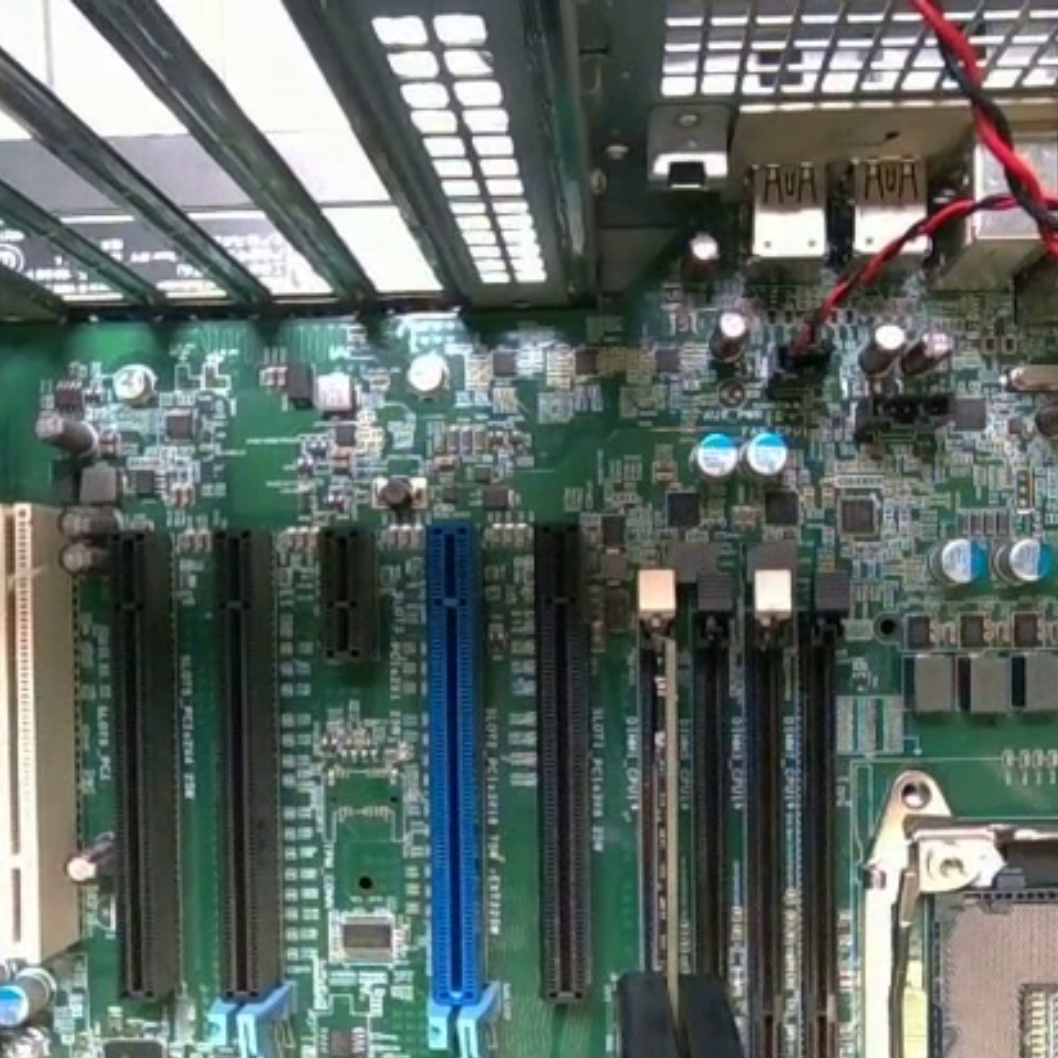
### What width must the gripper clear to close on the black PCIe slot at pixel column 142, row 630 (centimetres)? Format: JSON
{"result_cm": 1}

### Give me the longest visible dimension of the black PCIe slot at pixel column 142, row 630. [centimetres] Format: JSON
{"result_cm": 9}

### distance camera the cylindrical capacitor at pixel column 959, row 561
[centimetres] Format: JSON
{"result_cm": 19}

